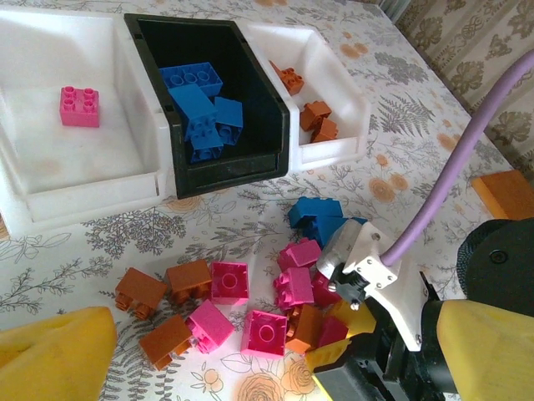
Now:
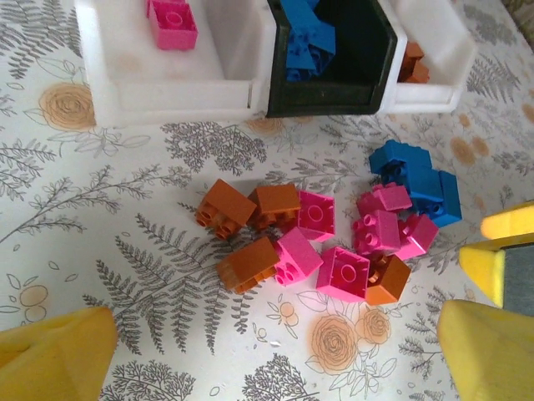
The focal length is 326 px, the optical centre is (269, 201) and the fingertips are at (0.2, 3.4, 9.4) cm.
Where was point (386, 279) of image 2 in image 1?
[300, 331]
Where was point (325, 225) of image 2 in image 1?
[240, 291]
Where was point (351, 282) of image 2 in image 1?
[270, 342]
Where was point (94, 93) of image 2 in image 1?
[4, 213]
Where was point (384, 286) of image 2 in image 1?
[300, 338]
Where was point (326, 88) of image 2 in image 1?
[231, 163]
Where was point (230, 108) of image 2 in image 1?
[140, 198]
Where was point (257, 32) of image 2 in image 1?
[154, 131]
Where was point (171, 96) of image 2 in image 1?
[81, 200]
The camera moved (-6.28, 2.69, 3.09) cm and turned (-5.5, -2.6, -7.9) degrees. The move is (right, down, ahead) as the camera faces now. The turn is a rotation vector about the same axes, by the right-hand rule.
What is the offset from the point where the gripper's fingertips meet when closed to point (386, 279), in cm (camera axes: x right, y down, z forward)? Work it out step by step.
Same point in image 1: (300, 331)
Lens distortion: small
With the camera's turn undone = (300, 331) rotated by (5.5, 2.6, 7.9) degrees = (298, 300)
Shift in x = 298 - 386 = -88 px
Pixels from centre = 298 - 269 = 29 px
Depth = (focal length * move right - pixels from centre * move ahead) / shift = (326 * (-6.28) - 29 * 3.09) / (-88) = (-2047.28 - 89.61) / (-88) = -2136.89 / (-88) = 24.3 cm
Right of the camera = (x - centre x) * depth / focal length = (386 - 269) * 24.3 / 326 = 8.7 cm
Down from the camera = (y - centre y) * depth / focal length = (279 - 201) * 24.3 / 326 = 5.8 cm
From the fingertips = (right, down, depth) - fingertips = (8.7, 5.8, 24.3) - (0.2, 3.4, 9.4) = (8.5, 2.4, 14.9) cm
Would closing now pinch that exact spot? no
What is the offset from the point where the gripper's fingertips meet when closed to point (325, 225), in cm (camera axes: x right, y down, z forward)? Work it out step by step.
Same point in image 1: (240, 291)
Lens distortion: small
With the camera's turn undone = (240, 291) rotated by (5.5, 2.6, 7.9) degrees = (246, 254)
Shift in x = 246 - 325 = -79 px
Pixels from centre = 246 - 269 = -23 px
Depth = (focal length * move right - pixels from centre * move ahead) / shift = (326 * (-6.28) - (-23) * 3.09) / (-79) = (-2047.28 - (-71.07)) / (-79) = -1976.21 / (-79) = 25.0 cm
Right of the camera = (x - centre x) * depth / focal length = (325 - 269) * 25.0 / 326 = 4.3 cm
Down from the camera = (y - centre y) * depth / focal length = (225 - 201) * 25.0 / 326 = 1.8 cm
From the fingertips = (right, down, depth) - fingertips = (4.3, 1.8, 25.0) - (0.2, 3.4, 9.4) = (4.1, -1.6, 15.6) cm
Would closing now pinch that exact spot? no
